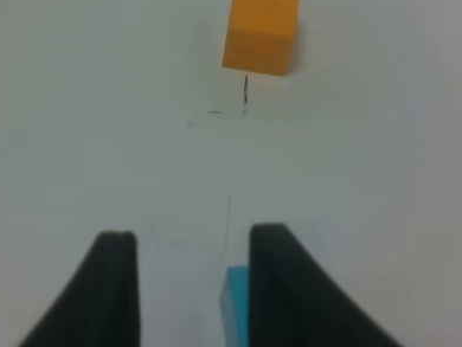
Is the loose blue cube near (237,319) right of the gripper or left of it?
right
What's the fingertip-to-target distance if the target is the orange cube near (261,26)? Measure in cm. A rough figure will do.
31cm
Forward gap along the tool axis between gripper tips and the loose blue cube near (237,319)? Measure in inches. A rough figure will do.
6in
